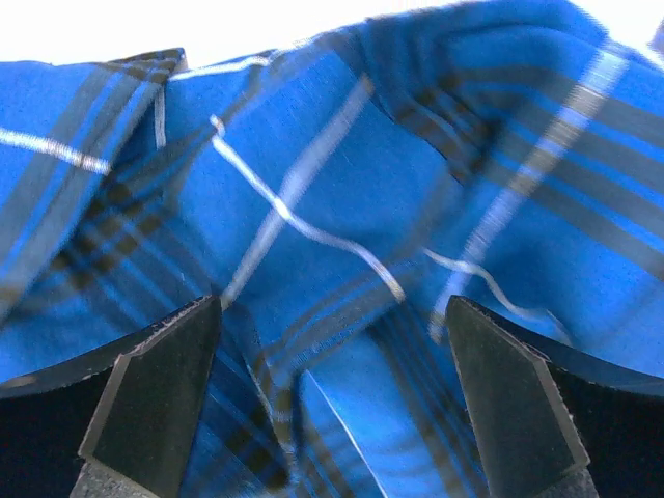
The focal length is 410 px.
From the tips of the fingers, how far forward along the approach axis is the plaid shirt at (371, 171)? 2.4 centimeters.
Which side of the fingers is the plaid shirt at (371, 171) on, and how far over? 1.3 centimeters to the right.
